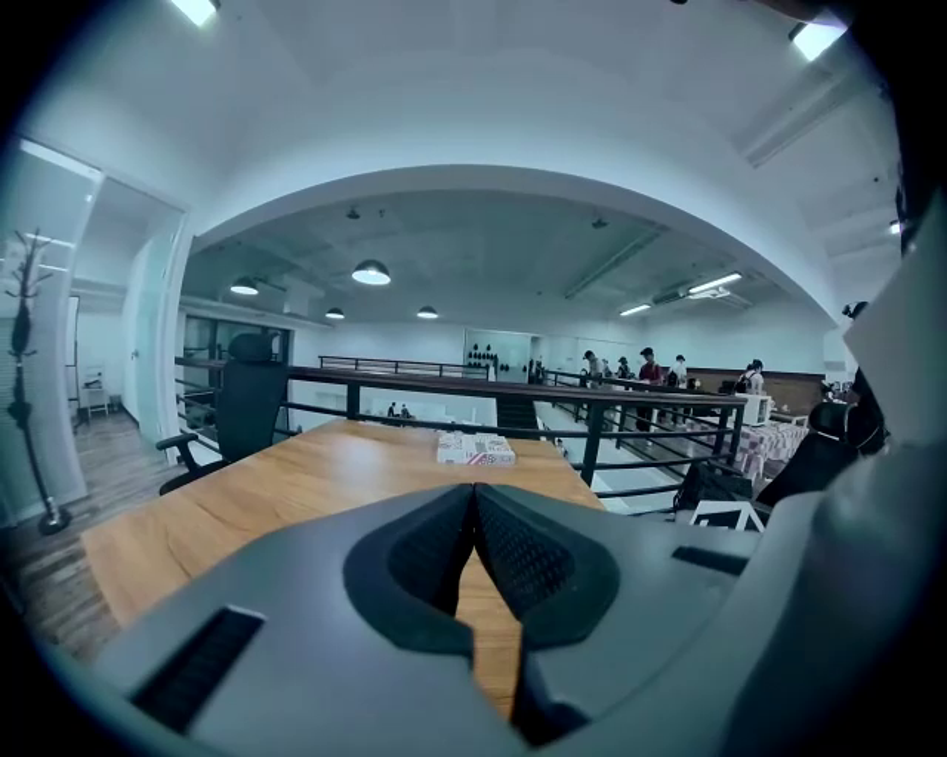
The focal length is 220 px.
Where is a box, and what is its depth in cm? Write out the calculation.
Position in the image: (477, 447)
Edge pixels: (437, 448), (511, 448)
Apparent size = 511 - 437 = 74 px
Real size ~ 25.6 cm
Distance from the camera = focal length * real size / apparent size = 220 * 25.6 / 74 = 76.1 cm
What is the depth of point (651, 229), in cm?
303.1
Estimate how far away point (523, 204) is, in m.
3.09
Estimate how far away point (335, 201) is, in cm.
125.8
